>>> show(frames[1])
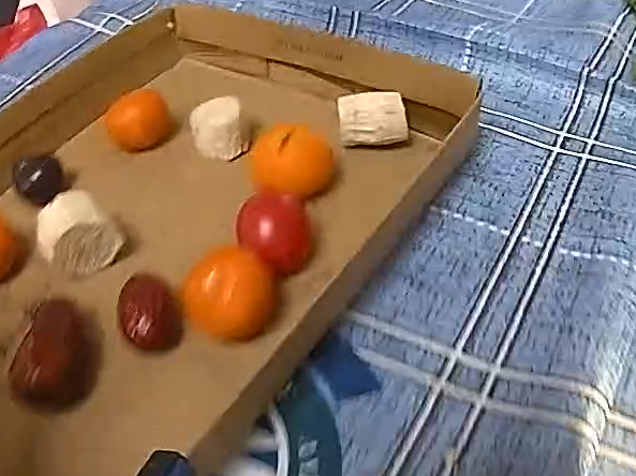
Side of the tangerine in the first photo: left.
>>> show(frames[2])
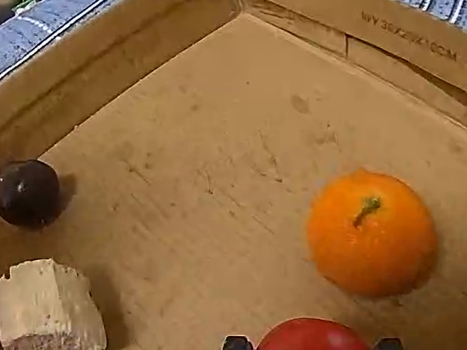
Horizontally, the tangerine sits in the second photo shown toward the right.
